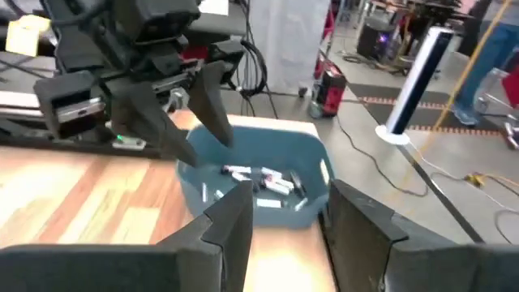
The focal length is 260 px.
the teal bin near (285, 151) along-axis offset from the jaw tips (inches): 12.3
